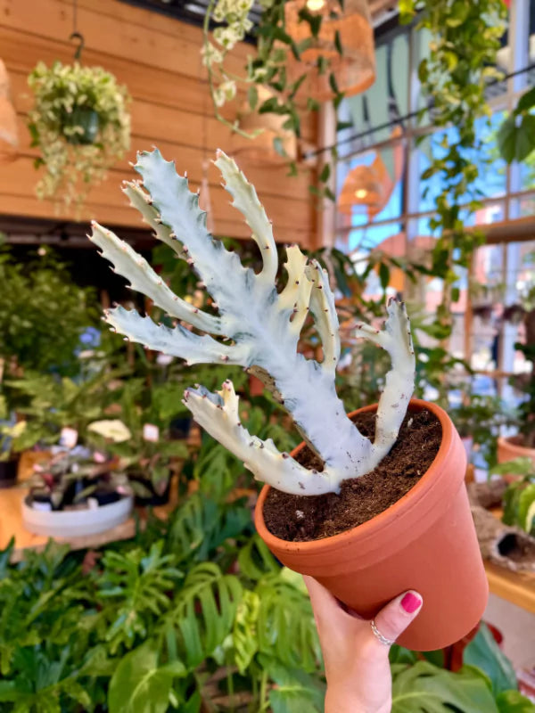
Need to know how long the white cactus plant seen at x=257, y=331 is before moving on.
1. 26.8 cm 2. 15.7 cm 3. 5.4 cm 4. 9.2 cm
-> 1
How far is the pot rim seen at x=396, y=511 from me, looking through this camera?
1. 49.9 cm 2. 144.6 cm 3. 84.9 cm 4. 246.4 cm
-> 1
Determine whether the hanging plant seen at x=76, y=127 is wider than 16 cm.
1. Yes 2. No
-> 1
